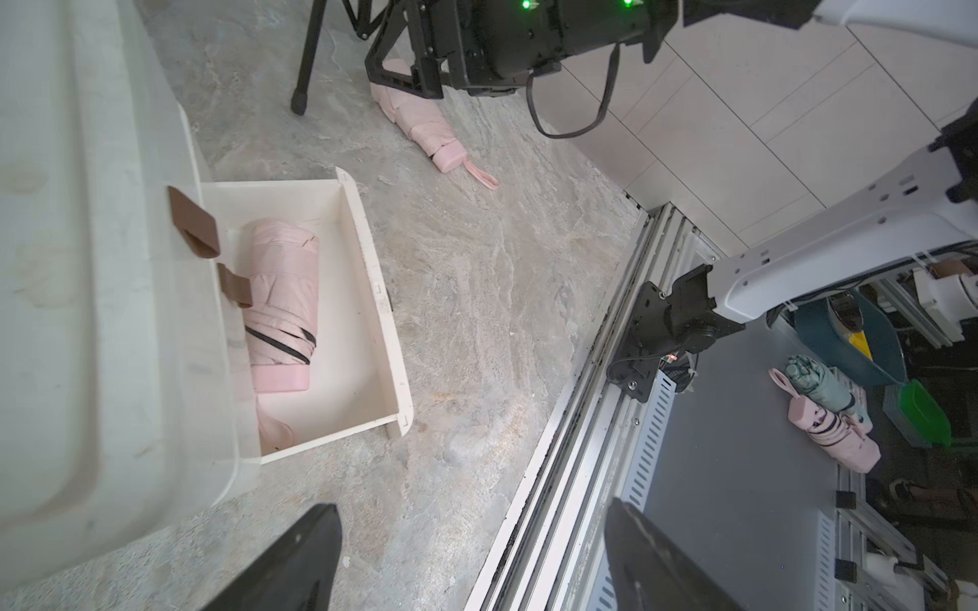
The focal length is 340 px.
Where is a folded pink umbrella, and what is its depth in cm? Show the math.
Position in the image: (283, 296)
Edge pixels: (275, 392), (283, 222)
Span in pixels = √((283 - 275)² + (392 - 222)²) = 170 px
True span ≈ 16.1 cm
Distance from the camera = focal length · true span / span in pixels = 340 · 16.1 / 170 = 32.2 cm
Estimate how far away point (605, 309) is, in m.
0.556
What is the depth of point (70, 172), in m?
0.133
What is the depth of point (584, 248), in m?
0.578
